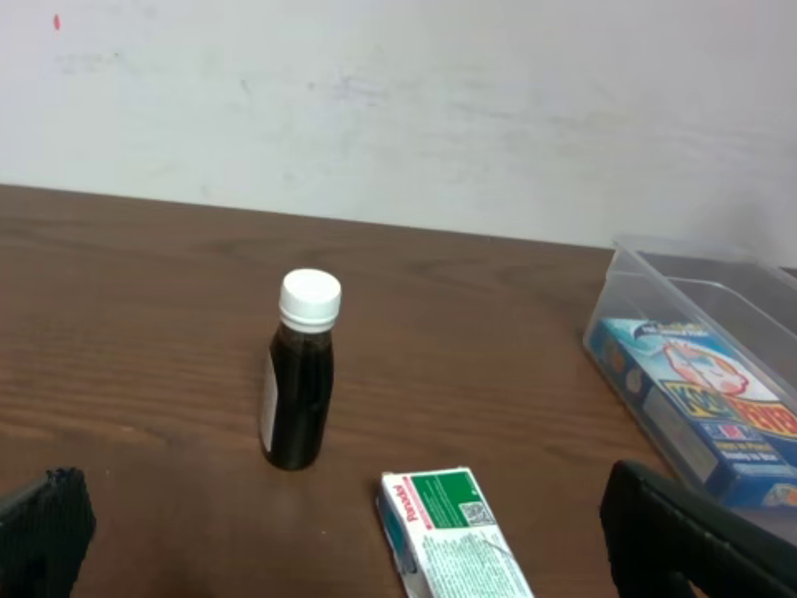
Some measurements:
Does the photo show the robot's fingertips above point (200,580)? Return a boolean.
true
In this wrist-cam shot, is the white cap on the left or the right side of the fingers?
left
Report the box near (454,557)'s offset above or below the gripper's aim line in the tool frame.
down: 5.4 in
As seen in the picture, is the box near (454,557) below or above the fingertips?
below
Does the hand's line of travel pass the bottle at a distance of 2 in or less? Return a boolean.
false
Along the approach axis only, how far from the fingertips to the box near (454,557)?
about 3.8 in
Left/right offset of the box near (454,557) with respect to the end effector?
right: 2.2 in
